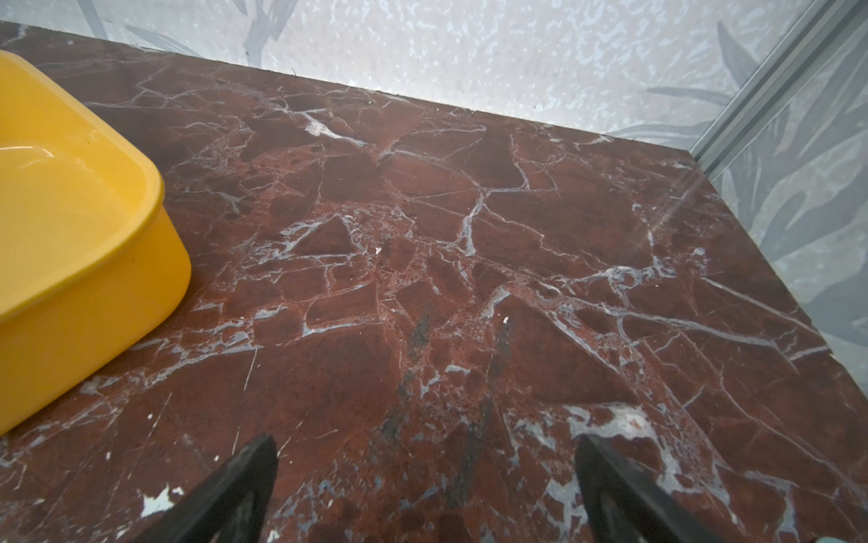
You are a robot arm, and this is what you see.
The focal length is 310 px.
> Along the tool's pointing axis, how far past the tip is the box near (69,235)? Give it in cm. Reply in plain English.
That'd be 12.1 centimeters.
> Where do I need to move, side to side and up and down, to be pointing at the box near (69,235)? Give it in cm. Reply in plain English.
About 22.9 centimeters left and 2.0 centimeters up.
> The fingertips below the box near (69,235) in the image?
Yes.
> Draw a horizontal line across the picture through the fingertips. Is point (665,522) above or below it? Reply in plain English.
Point (665,522) appears below the fingertips in the picture.
